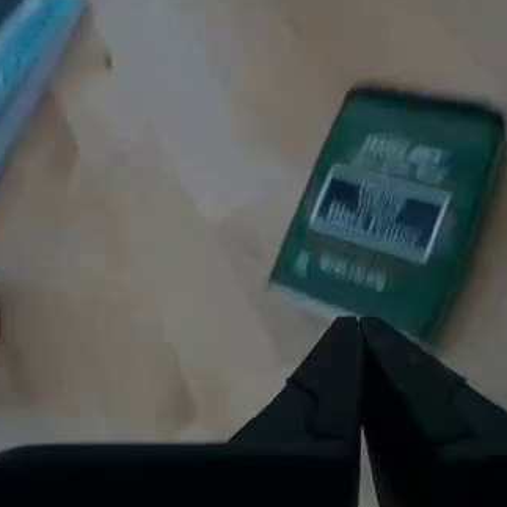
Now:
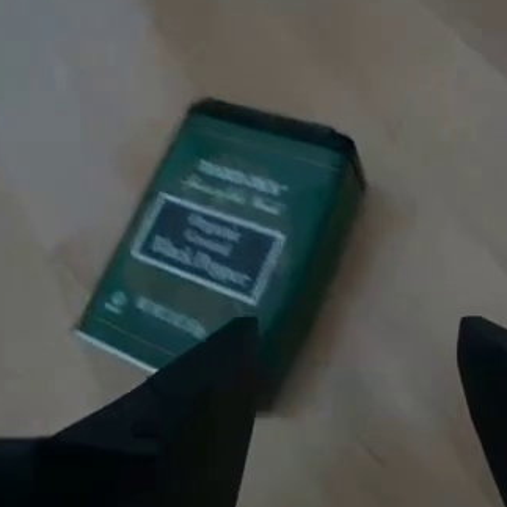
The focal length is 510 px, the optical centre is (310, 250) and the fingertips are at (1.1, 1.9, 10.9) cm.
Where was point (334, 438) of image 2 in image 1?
[491, 370]
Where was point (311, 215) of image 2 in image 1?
[473, 180]
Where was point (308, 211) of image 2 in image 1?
[469, 176]
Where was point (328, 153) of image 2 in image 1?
[484, 126]
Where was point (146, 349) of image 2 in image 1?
[336, 297]
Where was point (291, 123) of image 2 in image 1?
[443, 102]
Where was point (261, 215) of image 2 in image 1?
[426, 182]
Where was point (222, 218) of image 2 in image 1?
[389, 185]
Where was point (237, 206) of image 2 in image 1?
[404, 175]
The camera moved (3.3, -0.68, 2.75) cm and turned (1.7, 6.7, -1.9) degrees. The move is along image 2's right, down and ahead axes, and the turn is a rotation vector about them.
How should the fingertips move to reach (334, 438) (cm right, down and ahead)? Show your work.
Same point in image 1: (491, 370)
Lens distortion: small
Corrected for the turn = (491, 370) rotated by (-1.7, -6.7, 1.9) degrees = (423, 387)
Parallax in x = 423 − 334 = 89 px
Pixels from centre = 423 − 310 = 113 px
Depth = (focal length × move right − pixels from centre × move ahead) / parallax = (510 × 3.3 − 113 × 2.75) / 89 = (1683 − 310.75) / 89 = 1372.25 / 89 = 15.4 cm
Right of the camera = (x − centre x) × depth / focal length = (334 − 310) × 15.4 / 510 = 0.7 cm
Down from the camera = (y − centre y) × depth / focal length = (438 − 250) × 15.4 / 510 = 5.7 cm
From the fingertips = (right, down, depth) − fingertips = (0.7, 5.7, 15.4) − (1.1, 1.9, 10.9) = (-0.4, 3.8, 4.5) cm
Between the fingers? no
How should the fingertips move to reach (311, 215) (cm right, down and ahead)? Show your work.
Same point in image 1: (473, 180)
Lens distortion: small
Corrected for the turn = (473, 180) rotated by (-1.7, -6.7, 1.9) degrees = (411, 202)
Parallax in x = 411 − 311 = 100 px
Pixels from centre = 411 − 310 = 101 px
Depth = (focal length × move right − pixels from centre × move ahead) / parallax = (510 × 3.3 − 101 × 2.75) / 100 = (1683 − 277.75) / 100 = 1405.25 / 100 = 14.1 cm
Right of the camera = (x − centre x) × depth / focal length = (311 − 310) × 14.1 / 510 = 0.0 cm
Down from the camera = (y − centre y) × depth / focal length = (215 − 250) × 14.1 / 510 = -1.0 cm
From the fingertips = (right, down, depth) − fingertips = (0.0, -1.0, 14.1) − (1.1, 1.9, 10.9) = (-1.1, -2.9, 3.2) cm
Between the fingers? no
